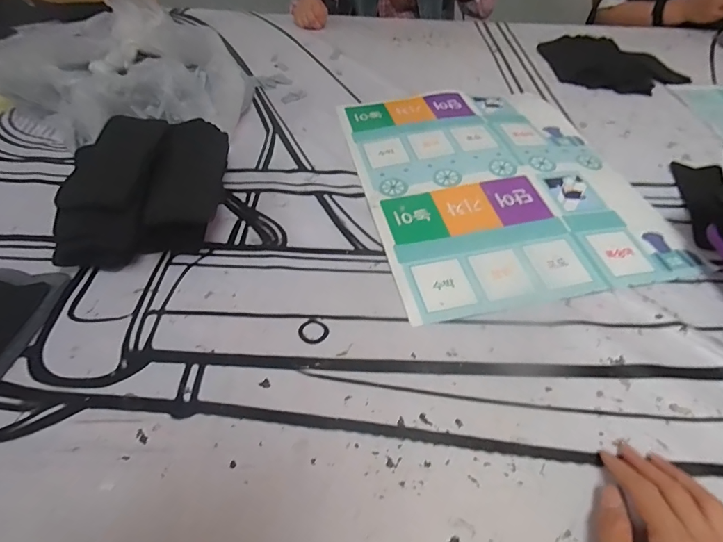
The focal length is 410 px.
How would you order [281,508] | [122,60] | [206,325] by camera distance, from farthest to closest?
1. [122,60]
2. [206,325]
3. [281,508]

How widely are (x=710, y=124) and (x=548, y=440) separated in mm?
720

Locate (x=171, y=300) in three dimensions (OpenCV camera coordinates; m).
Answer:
(-0.210, 0.033, 0.456)

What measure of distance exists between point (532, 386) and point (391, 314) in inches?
6.11

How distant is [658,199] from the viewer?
0.566m

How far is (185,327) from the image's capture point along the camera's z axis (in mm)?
431

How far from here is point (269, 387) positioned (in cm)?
38.5

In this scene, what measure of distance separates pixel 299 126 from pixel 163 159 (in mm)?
258

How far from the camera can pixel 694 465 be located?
340 millimetres

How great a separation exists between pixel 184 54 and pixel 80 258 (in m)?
0.392

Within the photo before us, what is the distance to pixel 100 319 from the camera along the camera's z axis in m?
0.442

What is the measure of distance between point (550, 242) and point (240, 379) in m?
0.390

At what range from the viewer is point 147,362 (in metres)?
0.405

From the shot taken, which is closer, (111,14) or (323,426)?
(323,426)

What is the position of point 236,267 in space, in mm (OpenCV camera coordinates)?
(-148, -4, 490)

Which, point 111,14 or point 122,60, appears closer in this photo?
point 122,60

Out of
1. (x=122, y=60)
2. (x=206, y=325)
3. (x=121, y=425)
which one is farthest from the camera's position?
(x=122, y=60)

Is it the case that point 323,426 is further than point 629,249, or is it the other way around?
point 629,249

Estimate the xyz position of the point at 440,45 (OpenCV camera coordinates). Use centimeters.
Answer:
(18.6, -52.6, 94.8)

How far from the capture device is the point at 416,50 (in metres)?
0.931

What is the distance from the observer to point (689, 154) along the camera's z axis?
0.643 m

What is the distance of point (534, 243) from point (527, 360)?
0.163 metres

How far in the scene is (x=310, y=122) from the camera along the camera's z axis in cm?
69.6
